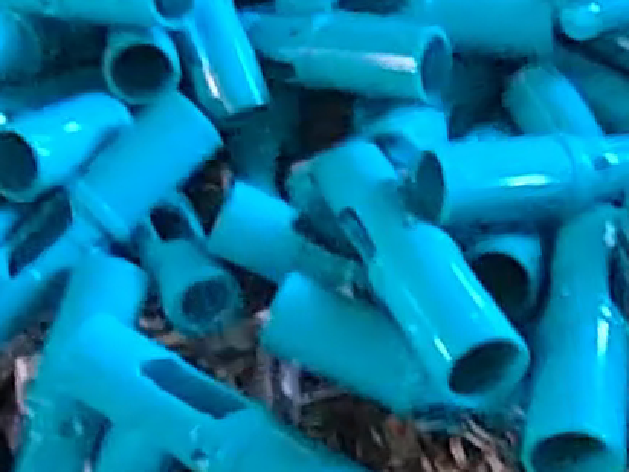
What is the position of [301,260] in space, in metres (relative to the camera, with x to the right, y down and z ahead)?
(-0.005, 0.009, 0.418)

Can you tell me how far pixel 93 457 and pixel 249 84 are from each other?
166 mm

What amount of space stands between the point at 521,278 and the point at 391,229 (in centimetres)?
5.2

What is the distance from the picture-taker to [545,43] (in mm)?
475

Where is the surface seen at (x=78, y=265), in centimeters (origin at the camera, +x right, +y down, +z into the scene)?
(-8.9, 1.1, 43.6)

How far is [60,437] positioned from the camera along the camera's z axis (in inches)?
15.87

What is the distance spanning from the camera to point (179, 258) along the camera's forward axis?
437 mm

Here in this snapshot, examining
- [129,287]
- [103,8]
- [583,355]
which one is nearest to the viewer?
[583,355]

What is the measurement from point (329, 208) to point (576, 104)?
12.0 cm

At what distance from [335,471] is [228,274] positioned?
0.301 feet

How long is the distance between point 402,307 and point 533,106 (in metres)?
0.144

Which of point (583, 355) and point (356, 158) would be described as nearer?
point (583, 355)

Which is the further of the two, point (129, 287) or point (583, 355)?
point (129, 287)

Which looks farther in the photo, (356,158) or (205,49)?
(205,49)

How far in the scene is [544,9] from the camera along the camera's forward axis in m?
0.475

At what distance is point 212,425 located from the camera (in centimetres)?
37.5

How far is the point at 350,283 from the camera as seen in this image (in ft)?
1.352

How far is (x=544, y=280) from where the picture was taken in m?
0.411

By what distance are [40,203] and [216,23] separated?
0.107 meters

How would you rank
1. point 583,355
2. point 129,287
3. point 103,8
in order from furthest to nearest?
point 103,8 > point 129,287 > point 583,355

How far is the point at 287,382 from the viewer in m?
0.429

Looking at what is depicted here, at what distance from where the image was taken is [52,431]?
403 millimetres

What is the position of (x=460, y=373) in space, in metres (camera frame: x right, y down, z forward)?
(0.045, 0.042, 0.354)
